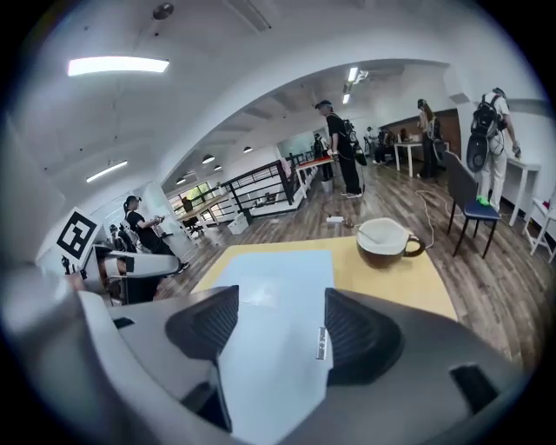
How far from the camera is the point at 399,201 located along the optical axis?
1.616 metres

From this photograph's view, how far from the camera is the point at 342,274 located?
9.70 inches

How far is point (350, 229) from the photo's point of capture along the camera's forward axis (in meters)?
1.490

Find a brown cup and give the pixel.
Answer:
(384,242)

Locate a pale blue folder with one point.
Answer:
(280, 271)

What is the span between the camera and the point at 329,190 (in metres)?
2.902

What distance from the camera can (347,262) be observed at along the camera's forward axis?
0.864 feet

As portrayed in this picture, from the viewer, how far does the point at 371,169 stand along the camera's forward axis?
363.3 centimetres

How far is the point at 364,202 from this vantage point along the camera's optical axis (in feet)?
6.368

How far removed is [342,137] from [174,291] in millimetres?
3634

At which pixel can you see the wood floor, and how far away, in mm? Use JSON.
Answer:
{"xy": [394, 195], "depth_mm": 1790}

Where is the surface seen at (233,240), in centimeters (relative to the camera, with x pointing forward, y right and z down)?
(243.4, -89.3, 32.4)

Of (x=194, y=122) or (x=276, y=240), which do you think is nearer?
(x=276, y=240)

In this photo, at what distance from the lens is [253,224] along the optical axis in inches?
108.57

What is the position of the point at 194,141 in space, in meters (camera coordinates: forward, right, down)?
(2.508, -2.054, -1.986)

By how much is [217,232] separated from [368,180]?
410.3 cm

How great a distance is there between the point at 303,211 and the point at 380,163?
14.171 feet

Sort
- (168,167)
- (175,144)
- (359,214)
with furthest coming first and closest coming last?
(168,167) > (175,144) > (359,214)

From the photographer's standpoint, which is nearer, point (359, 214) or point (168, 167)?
point (359, 214)

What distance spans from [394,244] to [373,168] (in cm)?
506.4
